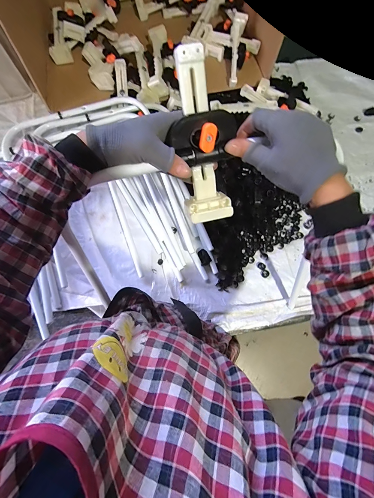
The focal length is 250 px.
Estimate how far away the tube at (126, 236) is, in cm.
65.5
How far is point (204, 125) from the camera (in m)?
0.282
